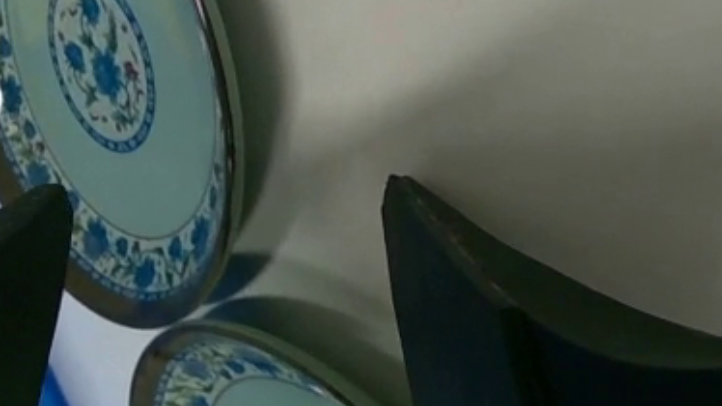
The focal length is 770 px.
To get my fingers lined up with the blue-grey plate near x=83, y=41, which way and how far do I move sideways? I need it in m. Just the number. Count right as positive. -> -0.043
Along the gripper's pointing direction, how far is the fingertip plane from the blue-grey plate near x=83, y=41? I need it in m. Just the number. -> 0.071
